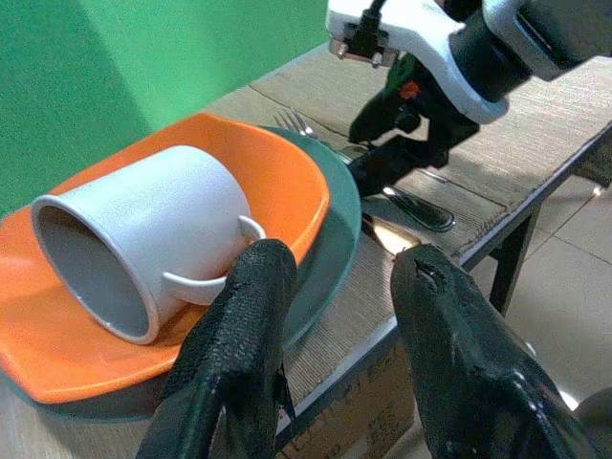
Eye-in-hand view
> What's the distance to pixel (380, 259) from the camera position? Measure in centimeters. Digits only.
25.0
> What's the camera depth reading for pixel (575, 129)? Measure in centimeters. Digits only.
30.4
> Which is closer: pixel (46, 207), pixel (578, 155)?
pixel (46, 207)
